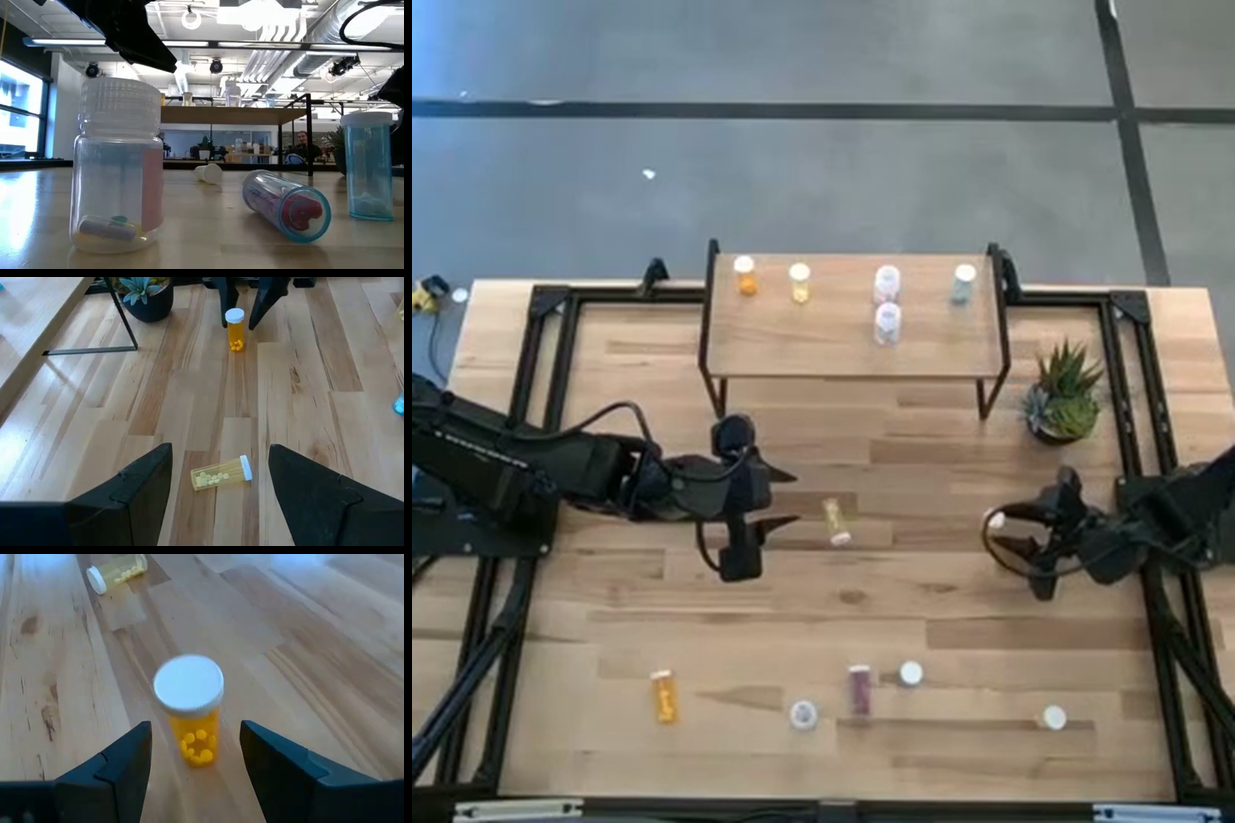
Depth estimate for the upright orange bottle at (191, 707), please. about 3.3 in
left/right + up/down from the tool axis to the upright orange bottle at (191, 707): left by 0.2 in and up by 0.8 in
